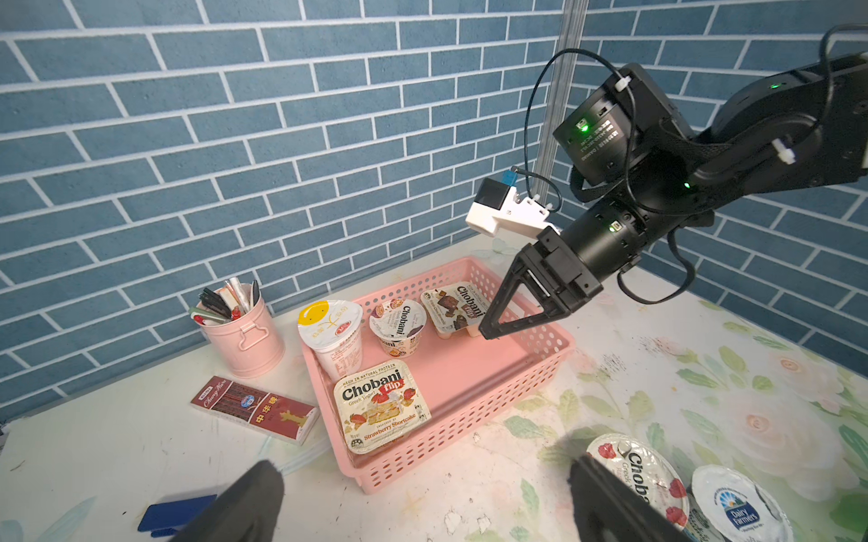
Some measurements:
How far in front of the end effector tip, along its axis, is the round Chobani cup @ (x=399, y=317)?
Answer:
In the gripper's forward direction, the gap from the tips to the round Chobani cup @ (x=399, y=317) measures 0.370 metres.
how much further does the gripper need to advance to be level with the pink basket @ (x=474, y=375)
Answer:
In the gripper's forward direction, the gap from the tips to the pink basket @ (x=474, y=375) measures 0.307 metres.
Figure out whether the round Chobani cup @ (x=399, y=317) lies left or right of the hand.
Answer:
To bring the tool in line with the round Chobani cup @ (x=399, y=317), nudge it left.
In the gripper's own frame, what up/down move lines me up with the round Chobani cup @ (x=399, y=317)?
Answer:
The up/down offset of the round Chobani cup @ (x=399, y=317) from the tool axis, in the tool frame, is 0.179 metres down.
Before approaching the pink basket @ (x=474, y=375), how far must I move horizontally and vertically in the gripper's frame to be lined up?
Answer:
In the end effector's frame, pointing the fingers straight at the pink basket @ (x=474, y=375) calls for a shift of 0.080 metres to the right and 0.241 metres down.
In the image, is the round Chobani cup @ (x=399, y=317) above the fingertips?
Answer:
Yes.
